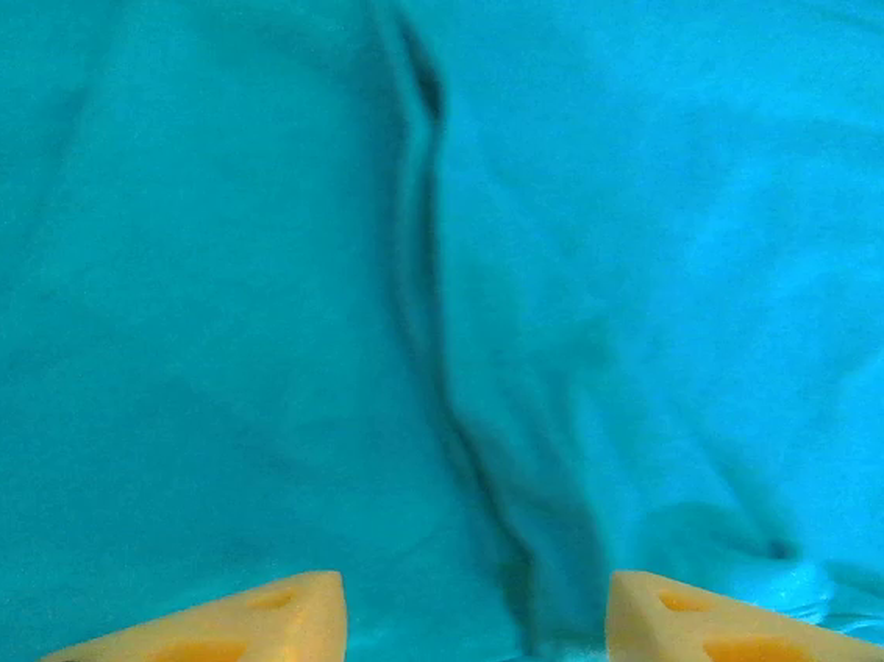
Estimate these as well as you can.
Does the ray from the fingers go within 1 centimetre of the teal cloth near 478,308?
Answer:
No.
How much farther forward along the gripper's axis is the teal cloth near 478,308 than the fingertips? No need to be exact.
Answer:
5 centimetres along the approach axis.
